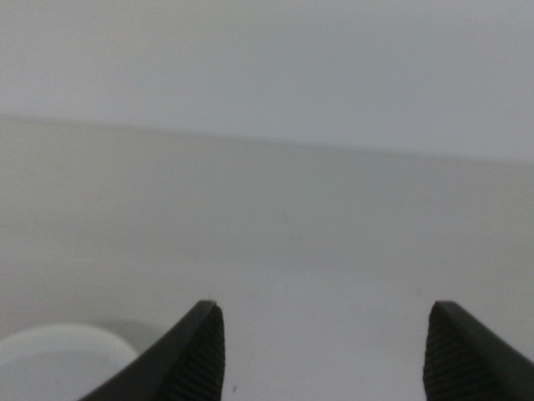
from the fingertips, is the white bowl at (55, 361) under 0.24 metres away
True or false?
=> False.
